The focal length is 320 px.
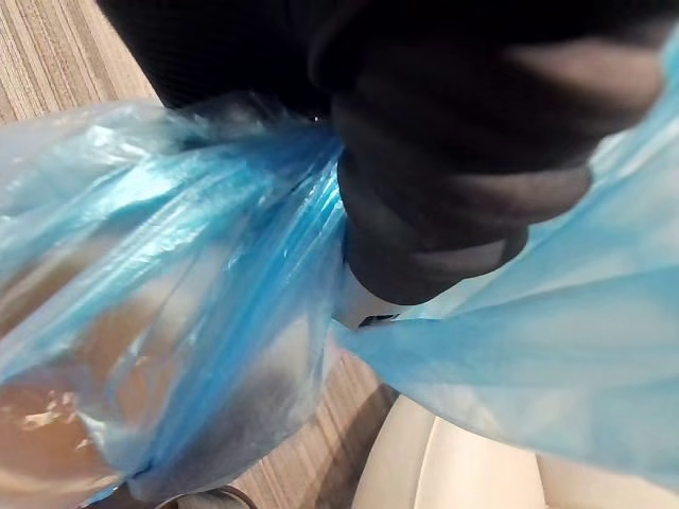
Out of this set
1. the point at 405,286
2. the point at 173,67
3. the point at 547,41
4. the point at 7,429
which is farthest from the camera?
the point at 7,429

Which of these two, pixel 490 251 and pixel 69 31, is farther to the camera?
pixel 69 31

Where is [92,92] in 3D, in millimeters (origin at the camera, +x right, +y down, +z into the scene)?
(-493, -333, 616)

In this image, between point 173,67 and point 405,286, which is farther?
point 405,286

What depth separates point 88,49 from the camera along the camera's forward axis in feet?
2.054

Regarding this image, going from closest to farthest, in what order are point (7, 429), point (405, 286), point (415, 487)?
point (405, 286), point (7, 429), point (415, 487)

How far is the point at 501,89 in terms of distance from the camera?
0.141ft

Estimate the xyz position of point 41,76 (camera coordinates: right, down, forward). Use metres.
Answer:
(-0.542, -0.334, 0.557)

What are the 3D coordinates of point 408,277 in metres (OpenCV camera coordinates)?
(0.015, 0.003, 0.080)

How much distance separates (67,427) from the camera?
11.2cm

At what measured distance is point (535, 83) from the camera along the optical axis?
4.1 cm

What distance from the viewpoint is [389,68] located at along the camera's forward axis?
48 millimetres

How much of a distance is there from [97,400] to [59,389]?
12 millimetres

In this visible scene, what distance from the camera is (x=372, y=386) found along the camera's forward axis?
1.051 m

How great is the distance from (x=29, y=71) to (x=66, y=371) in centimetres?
73.6

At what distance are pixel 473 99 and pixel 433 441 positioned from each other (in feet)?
2.463

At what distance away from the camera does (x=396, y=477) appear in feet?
2.123

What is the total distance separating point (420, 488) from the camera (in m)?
0.598

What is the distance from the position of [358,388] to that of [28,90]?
3.300ft

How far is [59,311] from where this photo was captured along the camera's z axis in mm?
97

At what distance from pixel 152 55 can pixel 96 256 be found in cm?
6.6

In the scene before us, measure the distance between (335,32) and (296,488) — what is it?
90.9cm

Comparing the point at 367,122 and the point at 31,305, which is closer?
the point at 367,122
